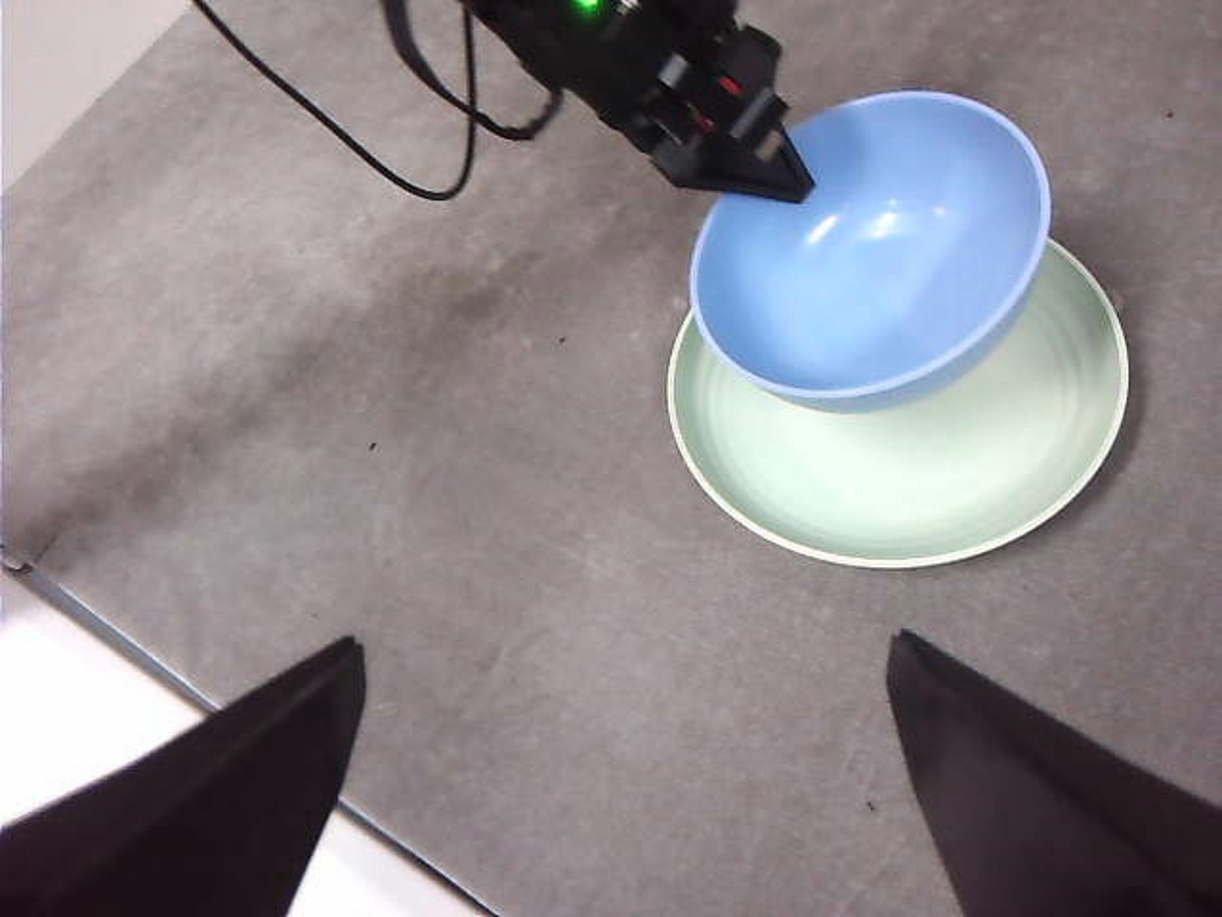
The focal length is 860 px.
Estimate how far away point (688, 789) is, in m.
0.352
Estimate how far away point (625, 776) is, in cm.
36.1
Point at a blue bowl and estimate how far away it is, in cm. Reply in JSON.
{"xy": [854, 297], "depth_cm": 40.0}
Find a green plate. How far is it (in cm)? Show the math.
Pixel: (940, 478)
Endpoints: (688, 466), (1127, 376)
Span in the image = √((1127 - 688)² + (466 - 376)²) = 448 px
Real span ≈ 18.7 cm
Depth = focal length × real span / span in the image = 860 × 18.7 / 448 = 35.9 cm
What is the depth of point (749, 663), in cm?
36.9
